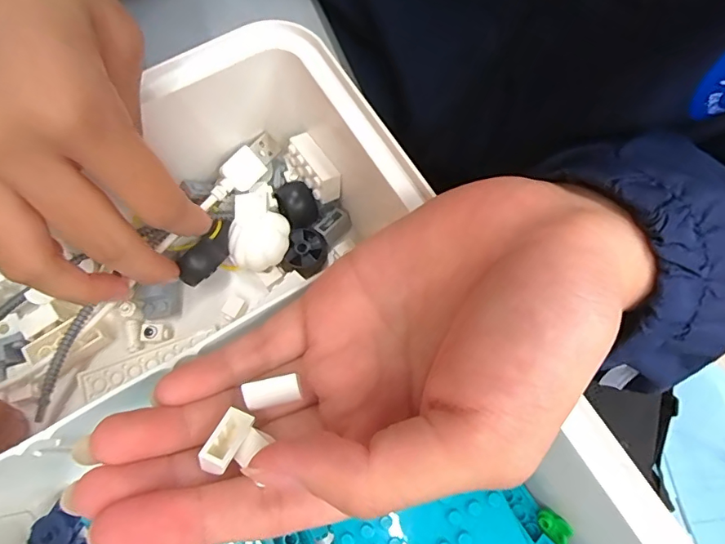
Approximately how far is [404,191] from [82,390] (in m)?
0.167

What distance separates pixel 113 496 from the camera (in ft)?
0.389

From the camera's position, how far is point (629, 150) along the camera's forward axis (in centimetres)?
15.7

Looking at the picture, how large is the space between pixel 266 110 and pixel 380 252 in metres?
0.113

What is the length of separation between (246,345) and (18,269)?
8.0 centimetres

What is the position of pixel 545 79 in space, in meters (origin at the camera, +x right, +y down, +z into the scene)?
(0.084, -0.088, 0.223)

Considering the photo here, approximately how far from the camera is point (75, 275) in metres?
0.177

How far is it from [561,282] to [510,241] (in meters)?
0.020

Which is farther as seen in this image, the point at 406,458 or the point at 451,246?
the point at 451,246

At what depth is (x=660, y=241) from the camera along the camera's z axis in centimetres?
12.8

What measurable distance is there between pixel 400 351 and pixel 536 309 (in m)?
0.047

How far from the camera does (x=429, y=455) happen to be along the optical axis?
107 mm

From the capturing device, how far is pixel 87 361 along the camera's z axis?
0.224 meters

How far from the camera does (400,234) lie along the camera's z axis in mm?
149

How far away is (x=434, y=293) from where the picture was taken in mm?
140

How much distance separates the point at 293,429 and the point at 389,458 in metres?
0.048

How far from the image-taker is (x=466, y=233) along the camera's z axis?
0.453ft

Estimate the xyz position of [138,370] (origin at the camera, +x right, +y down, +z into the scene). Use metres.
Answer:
(-0.101, 0.044, 0.219)

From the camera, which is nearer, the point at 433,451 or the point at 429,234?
the point at 433,451

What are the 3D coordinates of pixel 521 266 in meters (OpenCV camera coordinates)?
(0.039, -0.001, 0.120)

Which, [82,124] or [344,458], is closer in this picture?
[344,458]
